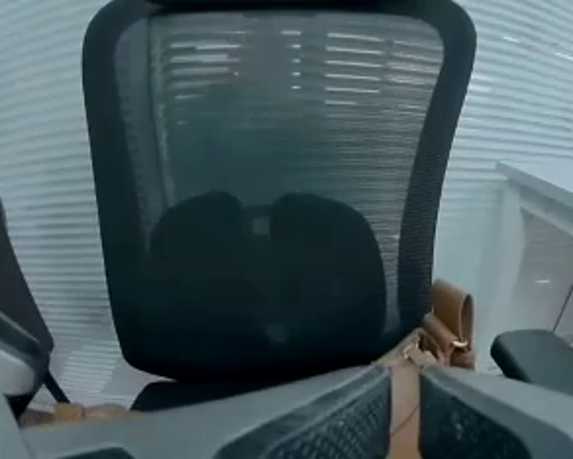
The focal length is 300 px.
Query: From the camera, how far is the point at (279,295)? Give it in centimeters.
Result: 39.6 cm
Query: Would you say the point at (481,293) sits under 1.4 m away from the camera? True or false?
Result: true
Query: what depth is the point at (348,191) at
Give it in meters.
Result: 0.356 m
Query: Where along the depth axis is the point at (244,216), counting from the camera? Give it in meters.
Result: 0.380 m
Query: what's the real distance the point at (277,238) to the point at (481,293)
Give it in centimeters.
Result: 57.7 cm
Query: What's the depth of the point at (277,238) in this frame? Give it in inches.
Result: 14.9 in
